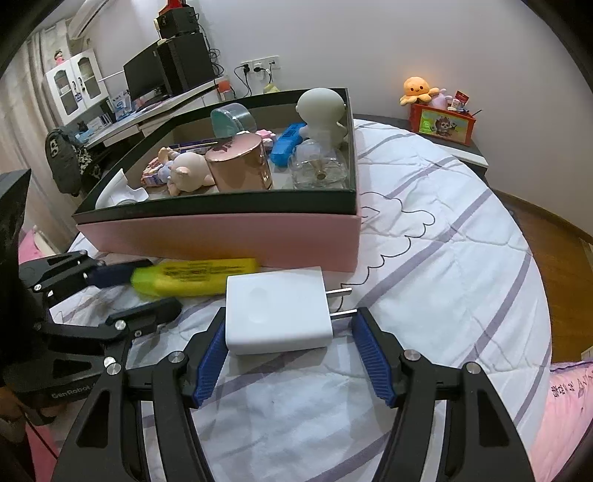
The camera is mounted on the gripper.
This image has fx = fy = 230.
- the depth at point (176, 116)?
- Maybe 28.4 centimeters.
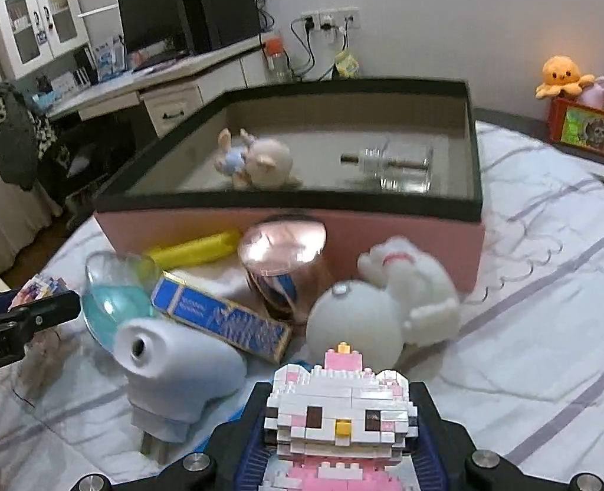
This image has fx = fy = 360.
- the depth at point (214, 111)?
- Maybe 39.8 centimeters.
